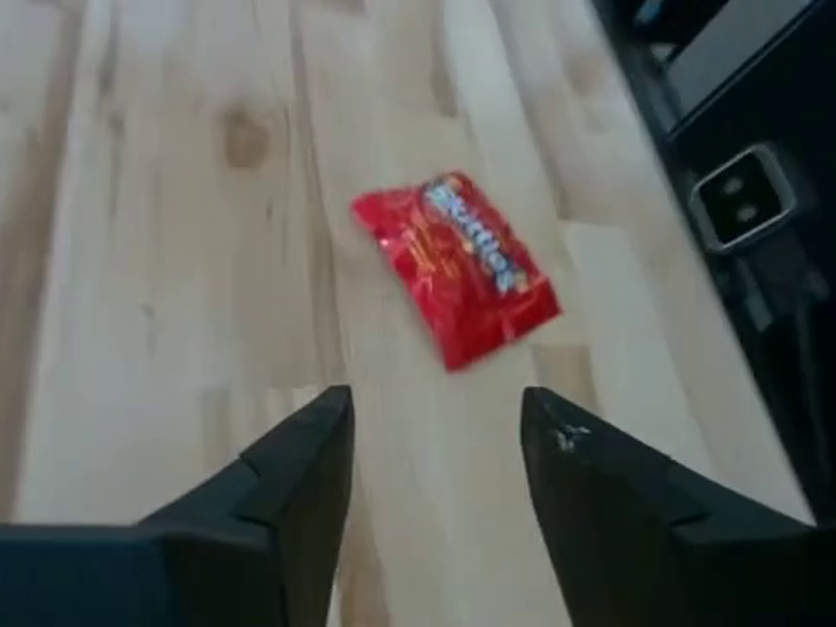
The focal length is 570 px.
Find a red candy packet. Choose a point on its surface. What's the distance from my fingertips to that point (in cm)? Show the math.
Where the fingertips would meet: at (444, 417), depth ≈ 11.0 cm
Red candy packet: at (479, 286), depth ≈ 23.5 cm
Forward = object depth - fingertip depth = 23.5 - 11.0 = 12.5 cm
Right of the fingertips ≈ 2.6 cm
Down from the fingertips ≈ -3.2 cm
Distance = sqrt(forward^2 + right^2 + down^2) = sqrt(12.5^2 + 2.6^2 + (-3.2)^2) = 13.2 cm
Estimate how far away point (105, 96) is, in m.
0.22
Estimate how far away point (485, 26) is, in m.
0.34
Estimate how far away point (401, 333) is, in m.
0.22
